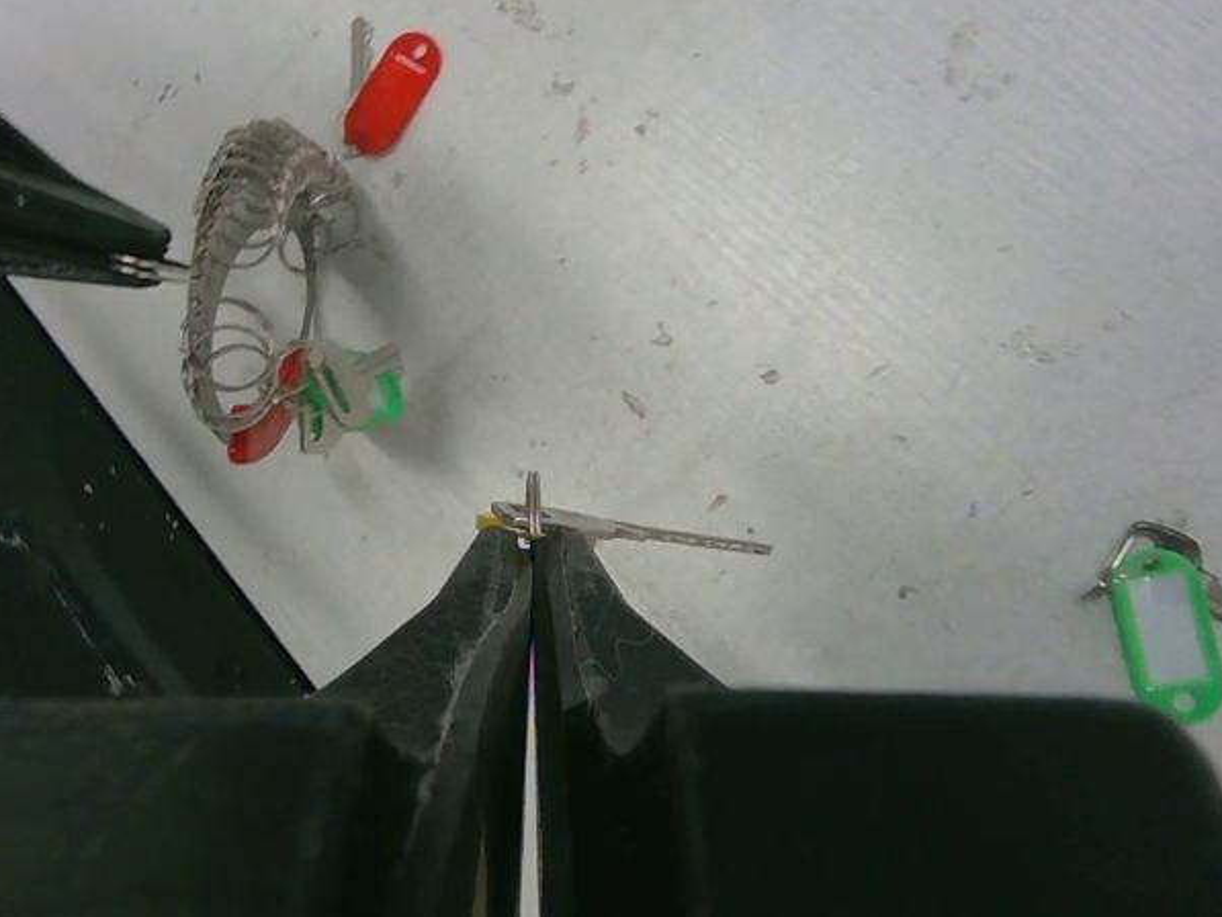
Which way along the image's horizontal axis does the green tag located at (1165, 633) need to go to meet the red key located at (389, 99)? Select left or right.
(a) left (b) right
a
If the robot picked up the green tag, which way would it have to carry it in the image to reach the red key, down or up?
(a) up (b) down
a
